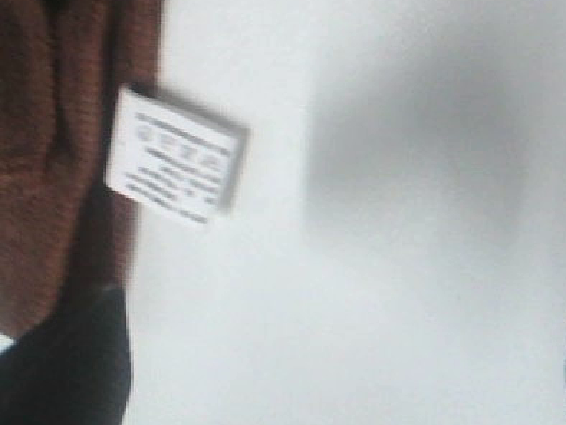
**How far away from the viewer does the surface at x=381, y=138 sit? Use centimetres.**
15

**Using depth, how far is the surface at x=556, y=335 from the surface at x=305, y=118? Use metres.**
0.07

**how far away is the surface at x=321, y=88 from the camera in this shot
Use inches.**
6

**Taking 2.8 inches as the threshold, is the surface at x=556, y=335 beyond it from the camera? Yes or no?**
Yes.

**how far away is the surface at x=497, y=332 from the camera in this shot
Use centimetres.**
15

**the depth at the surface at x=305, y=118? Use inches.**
6

